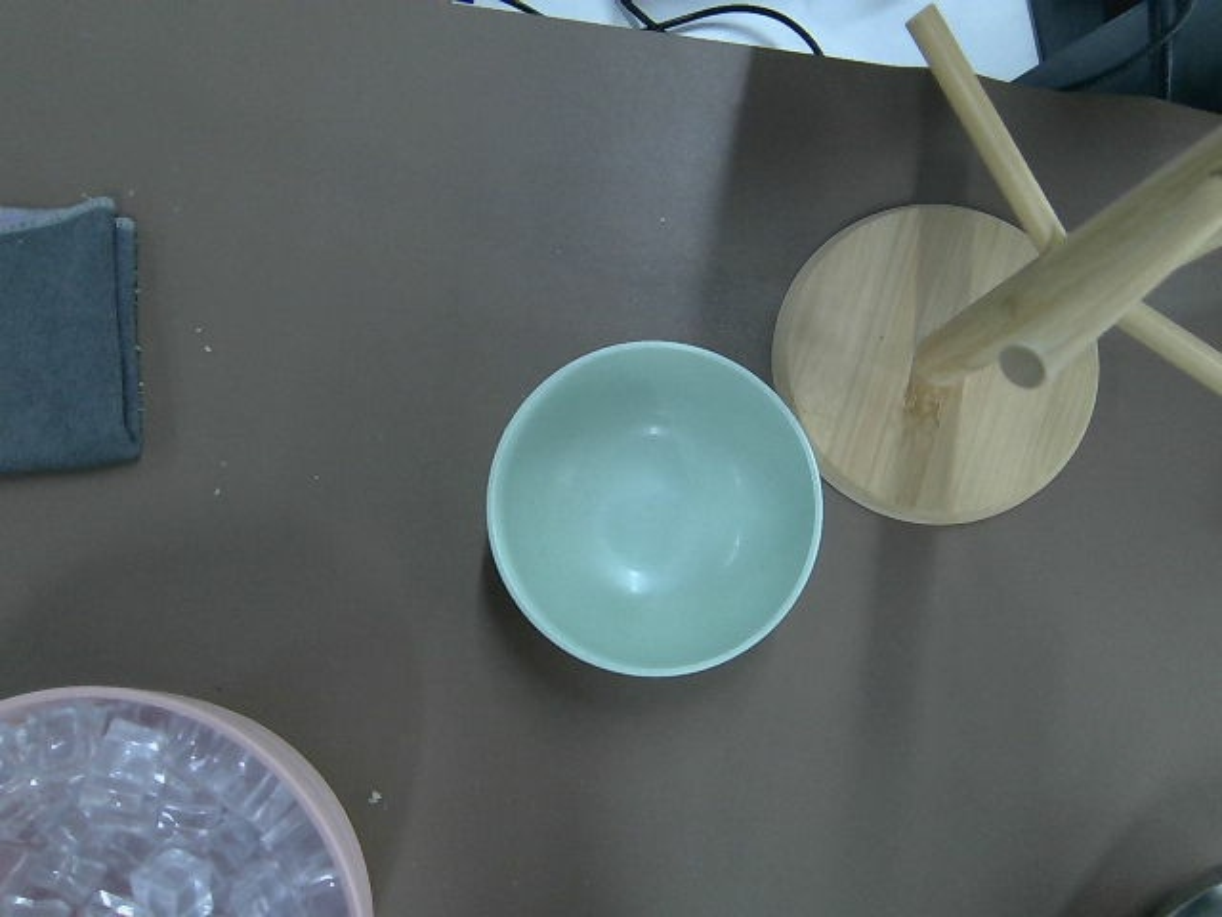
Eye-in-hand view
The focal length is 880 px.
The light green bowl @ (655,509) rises 5 cm from the tabletop.
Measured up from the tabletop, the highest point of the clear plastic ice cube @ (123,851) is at 6 cm.
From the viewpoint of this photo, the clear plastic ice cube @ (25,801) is 32 cm away.
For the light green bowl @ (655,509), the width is 13 cm.
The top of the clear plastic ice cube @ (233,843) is 7 cm above the tabletop.
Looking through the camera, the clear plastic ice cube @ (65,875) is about 34 cm away.
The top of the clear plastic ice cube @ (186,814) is 8 cm above the tabletop.
